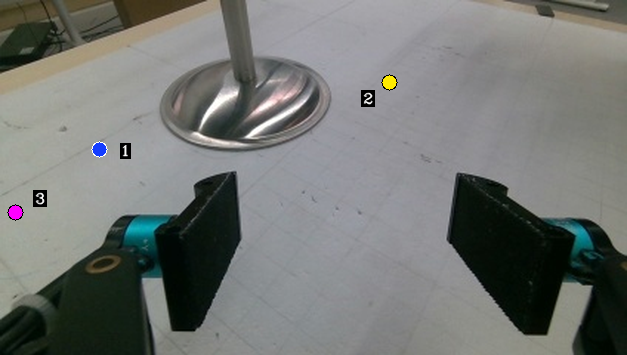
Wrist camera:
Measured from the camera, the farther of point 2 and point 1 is point 2.
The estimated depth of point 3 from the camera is 0.199 meters.
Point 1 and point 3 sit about 0.064 meters from each other.
